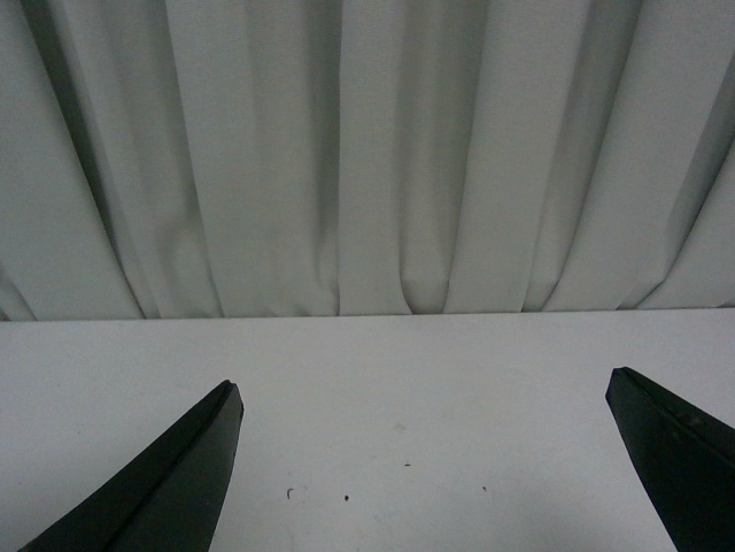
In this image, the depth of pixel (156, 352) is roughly 52.8 cm.
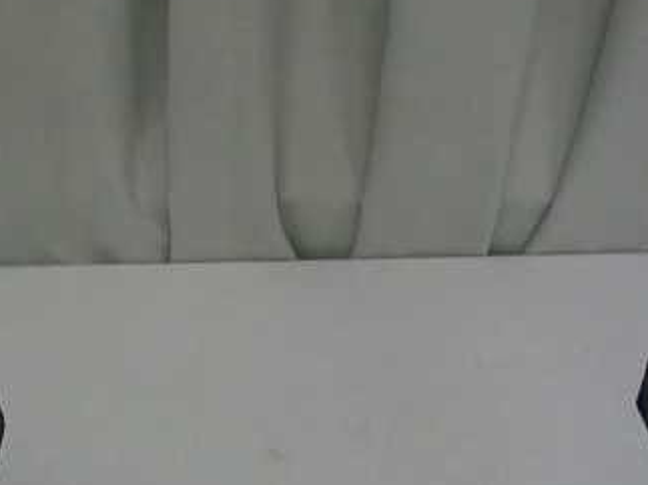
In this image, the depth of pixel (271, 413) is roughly 46.2 cm.
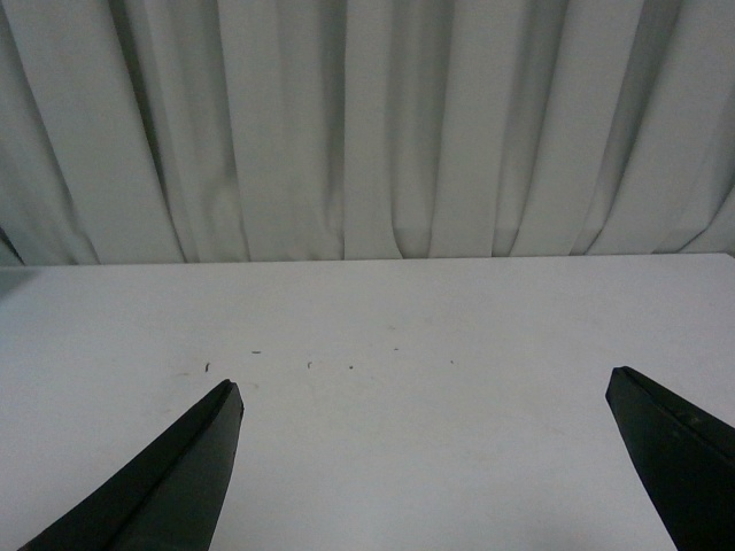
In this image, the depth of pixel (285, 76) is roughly 51.0 cm.
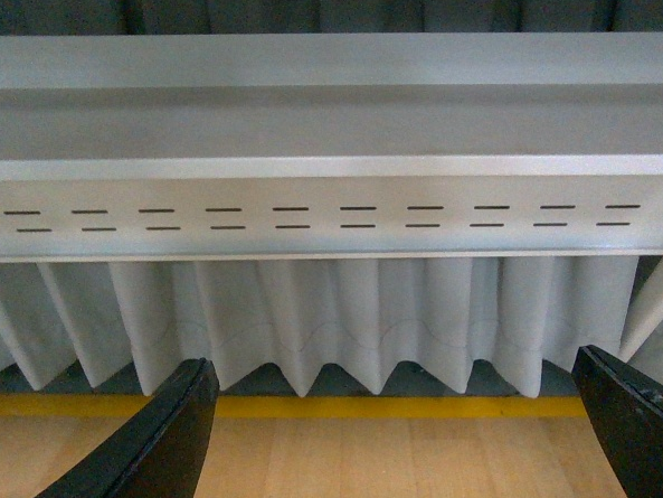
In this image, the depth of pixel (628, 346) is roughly 59.6 cm.
